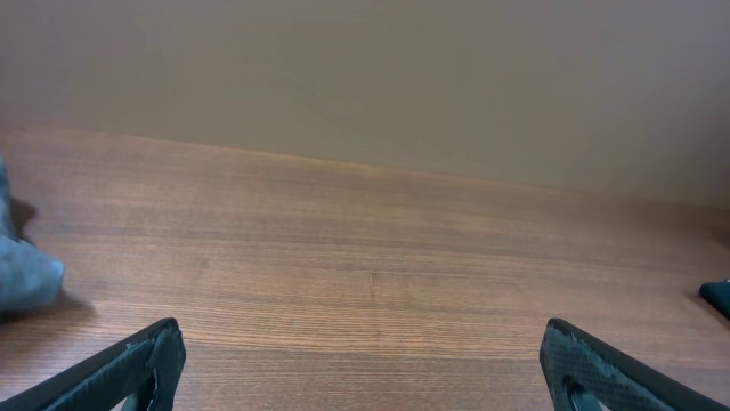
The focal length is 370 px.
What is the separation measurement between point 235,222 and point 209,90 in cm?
23.4

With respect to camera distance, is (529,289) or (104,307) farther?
(529,289)

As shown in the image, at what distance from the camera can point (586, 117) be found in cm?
61.6

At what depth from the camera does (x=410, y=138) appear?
1.995 feet

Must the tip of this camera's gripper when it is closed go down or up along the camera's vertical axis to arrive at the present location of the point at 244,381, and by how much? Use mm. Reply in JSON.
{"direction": "down", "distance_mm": 90}

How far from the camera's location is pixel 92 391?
65 mm

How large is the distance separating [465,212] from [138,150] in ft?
1.580

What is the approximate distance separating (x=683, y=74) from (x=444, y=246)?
0.511 meters

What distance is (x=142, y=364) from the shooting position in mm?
78

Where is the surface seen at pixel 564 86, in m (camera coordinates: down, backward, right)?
(-0.191, -0.584, 0.315)

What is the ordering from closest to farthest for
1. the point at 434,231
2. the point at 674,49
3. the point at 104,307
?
the point at 104,307
the point at 434,231
the point at 674,49

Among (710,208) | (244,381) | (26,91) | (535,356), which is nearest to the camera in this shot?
(244,381)

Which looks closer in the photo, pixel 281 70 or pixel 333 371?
pixel 333 371

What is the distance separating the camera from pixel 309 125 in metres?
0.580

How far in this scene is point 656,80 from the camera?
593 mm

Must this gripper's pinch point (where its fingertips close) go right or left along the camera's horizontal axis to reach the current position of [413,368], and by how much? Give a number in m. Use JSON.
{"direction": "right", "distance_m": 0.039}

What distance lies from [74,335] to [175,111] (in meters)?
0.375

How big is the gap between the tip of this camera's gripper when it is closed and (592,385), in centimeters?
5.2

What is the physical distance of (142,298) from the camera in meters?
0.305

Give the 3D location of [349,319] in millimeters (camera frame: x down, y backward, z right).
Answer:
(99, -327, -14)

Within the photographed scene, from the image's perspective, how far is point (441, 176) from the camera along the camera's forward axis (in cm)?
63.7

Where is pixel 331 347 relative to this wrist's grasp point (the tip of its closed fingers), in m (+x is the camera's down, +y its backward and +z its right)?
(0.080, -0.203, -0.027)

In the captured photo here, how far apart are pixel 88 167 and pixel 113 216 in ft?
0.420

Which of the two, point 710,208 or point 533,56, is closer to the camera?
point 533,56

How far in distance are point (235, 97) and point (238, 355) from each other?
1.301 ft

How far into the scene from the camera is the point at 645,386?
62mm

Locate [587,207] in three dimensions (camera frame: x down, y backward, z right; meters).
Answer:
(0.001, -0.638, 0.386)
